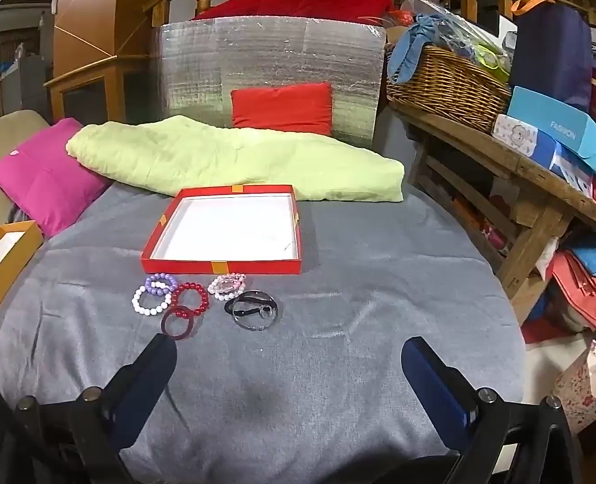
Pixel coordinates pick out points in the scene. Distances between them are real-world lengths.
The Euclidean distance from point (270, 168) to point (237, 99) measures 59.1 centimeters.
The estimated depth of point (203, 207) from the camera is 58.2 centimeters.
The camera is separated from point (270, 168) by 65.0 centimeters.
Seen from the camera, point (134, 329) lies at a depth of 31.6 centimeters.
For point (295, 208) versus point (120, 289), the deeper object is point (295, 208).
